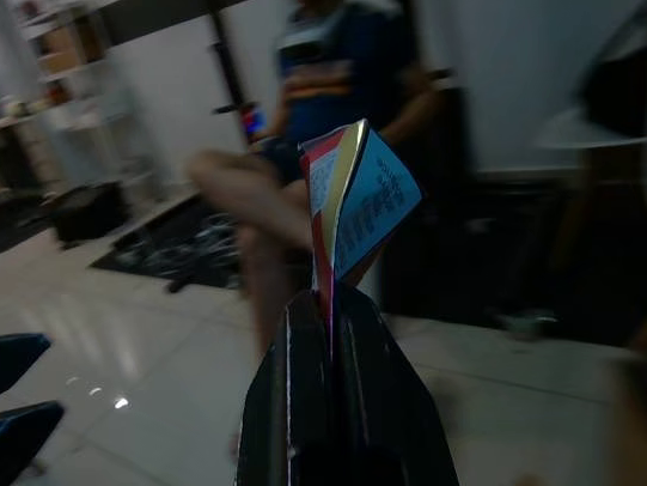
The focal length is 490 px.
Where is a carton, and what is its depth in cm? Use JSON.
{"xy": [353, 207], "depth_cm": 11.6}
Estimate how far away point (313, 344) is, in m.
0.081
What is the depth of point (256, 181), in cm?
106.7
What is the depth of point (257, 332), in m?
1.163
